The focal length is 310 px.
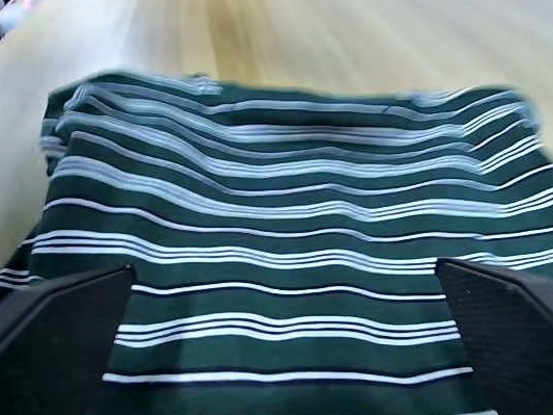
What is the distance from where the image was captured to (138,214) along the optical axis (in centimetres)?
14.7

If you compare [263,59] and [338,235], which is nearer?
[338,235]

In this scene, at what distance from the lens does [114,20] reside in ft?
1.120

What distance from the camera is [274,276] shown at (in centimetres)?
13.4

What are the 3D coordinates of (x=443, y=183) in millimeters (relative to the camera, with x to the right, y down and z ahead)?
(96, -14, 177)

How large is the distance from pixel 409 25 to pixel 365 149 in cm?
27.9

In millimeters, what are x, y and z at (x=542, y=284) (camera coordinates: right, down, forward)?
(56, 16, 63)

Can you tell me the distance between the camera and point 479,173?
0.187 metres

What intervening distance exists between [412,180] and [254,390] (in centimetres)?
13.9

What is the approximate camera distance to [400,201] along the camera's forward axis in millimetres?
168

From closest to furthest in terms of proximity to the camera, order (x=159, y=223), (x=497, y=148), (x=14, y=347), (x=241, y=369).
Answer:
(x=14, y=347) < (x=241, y=369) < (x=159, y=223) < (x=497, y=148)

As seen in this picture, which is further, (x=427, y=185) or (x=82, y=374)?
(x=427, y=185)

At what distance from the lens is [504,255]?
0.147 meters

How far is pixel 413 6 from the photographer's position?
0.438 metres

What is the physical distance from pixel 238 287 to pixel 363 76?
231mm

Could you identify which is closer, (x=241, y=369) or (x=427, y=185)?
(x=241, y=369)

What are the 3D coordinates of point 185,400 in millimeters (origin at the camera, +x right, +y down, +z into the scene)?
(-30, 64, 102)

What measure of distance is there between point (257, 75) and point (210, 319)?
0.707ft

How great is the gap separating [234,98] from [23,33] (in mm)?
232

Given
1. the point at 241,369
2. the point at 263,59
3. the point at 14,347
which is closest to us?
the point at 14,347

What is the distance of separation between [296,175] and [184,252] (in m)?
0.075

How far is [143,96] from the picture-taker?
208 millimetres

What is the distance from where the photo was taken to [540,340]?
0.182ft
